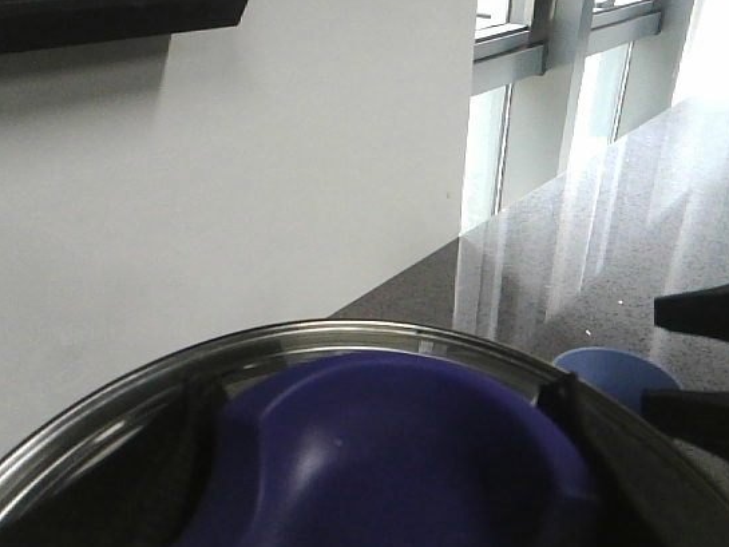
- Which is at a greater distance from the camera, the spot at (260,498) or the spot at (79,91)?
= spot at (79,91)
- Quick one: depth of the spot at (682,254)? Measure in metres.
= 0.813
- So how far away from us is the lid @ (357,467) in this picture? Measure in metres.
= 0.094
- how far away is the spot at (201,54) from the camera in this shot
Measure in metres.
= 0.453
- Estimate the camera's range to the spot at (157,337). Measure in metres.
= 0.506
